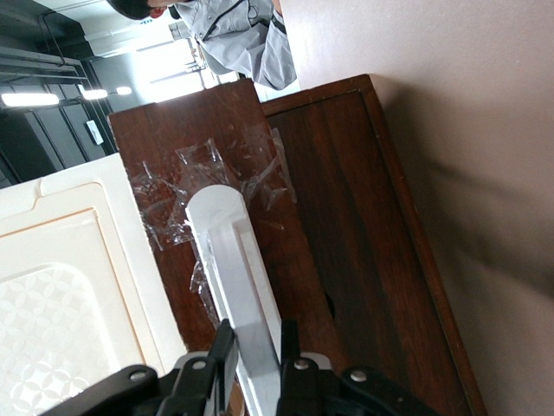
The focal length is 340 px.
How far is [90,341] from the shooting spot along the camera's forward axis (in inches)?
10.37

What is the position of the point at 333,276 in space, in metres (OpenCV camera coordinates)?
(0.046, 0.053, 0.283)

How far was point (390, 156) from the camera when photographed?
29.2 cm

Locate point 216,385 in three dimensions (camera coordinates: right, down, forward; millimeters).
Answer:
(-22, 60, 116)

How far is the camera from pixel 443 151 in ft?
0.781

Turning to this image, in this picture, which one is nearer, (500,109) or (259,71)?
(500,109)

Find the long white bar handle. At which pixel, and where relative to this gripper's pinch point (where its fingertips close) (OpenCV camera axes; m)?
(227,233), offset (-0.012, -0.043, -0.009)

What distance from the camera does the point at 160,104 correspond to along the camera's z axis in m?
0.184

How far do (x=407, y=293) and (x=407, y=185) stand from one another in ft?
0.307

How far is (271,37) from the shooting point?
3.093 ft

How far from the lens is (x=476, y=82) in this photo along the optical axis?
0.189 metres

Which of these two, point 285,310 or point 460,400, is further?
point 460,400

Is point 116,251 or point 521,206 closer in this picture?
point 521,206

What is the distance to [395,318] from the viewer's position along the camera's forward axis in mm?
290

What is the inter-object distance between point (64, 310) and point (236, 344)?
0.190 m

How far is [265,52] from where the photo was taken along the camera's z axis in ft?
3.234

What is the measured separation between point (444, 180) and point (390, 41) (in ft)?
0.376

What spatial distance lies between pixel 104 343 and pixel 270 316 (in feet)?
0.579
